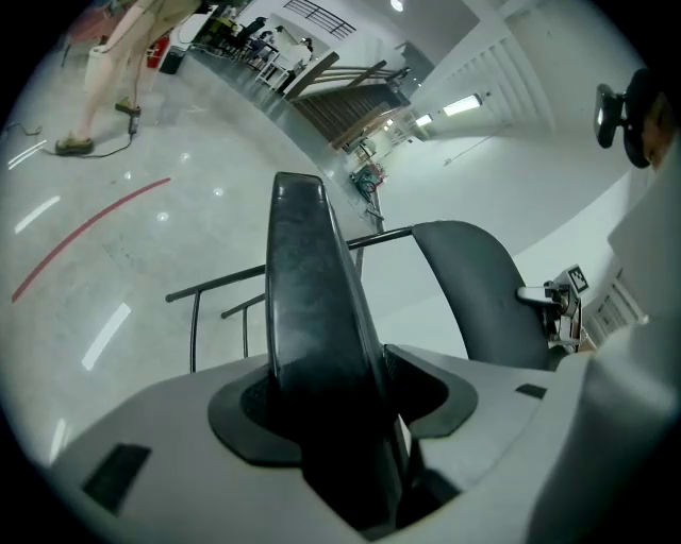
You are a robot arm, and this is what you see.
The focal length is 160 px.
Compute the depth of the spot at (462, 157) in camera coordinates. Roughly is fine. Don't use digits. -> Five feet
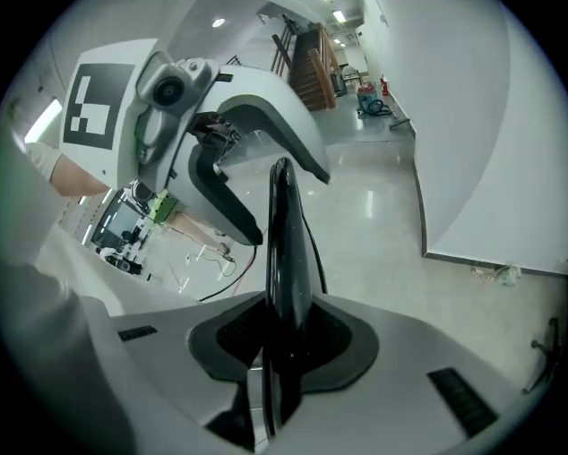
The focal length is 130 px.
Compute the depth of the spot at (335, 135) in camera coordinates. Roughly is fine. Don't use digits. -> Five feet
